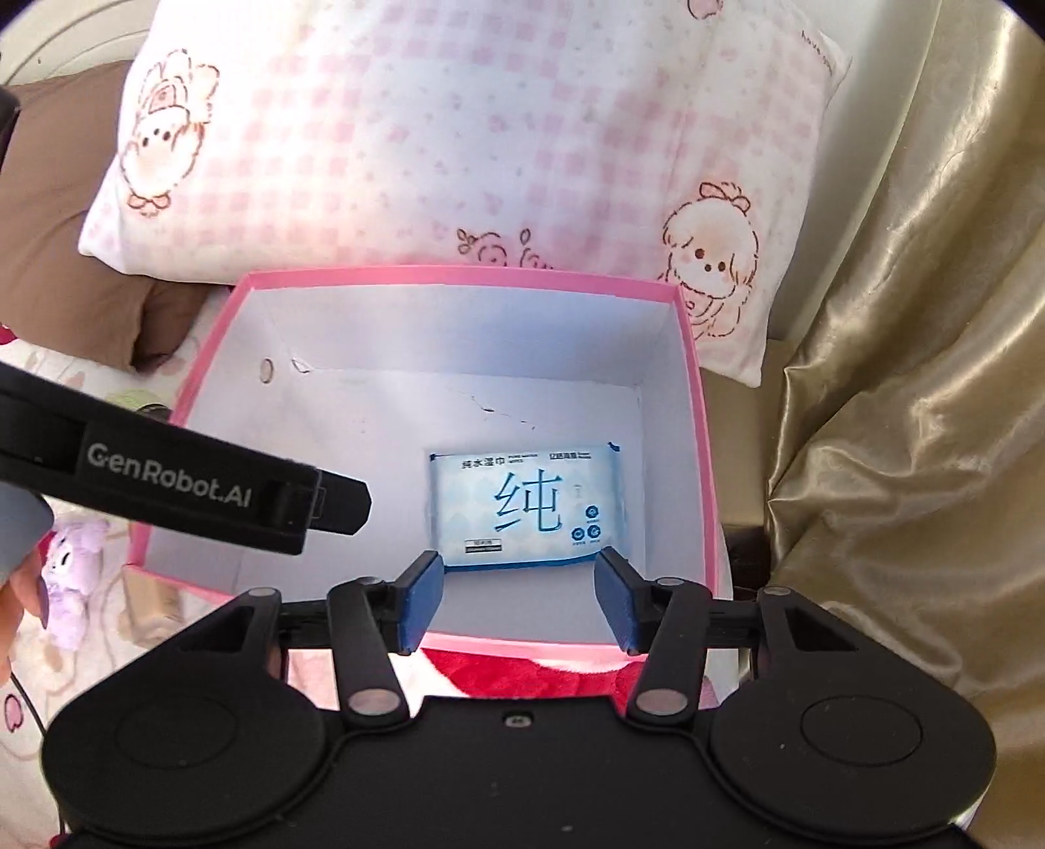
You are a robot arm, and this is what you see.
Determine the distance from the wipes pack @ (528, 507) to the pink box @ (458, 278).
14.3 centimeters.
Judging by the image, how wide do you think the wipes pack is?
7.1 centimeters.
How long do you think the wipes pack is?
11.7 centimeters.
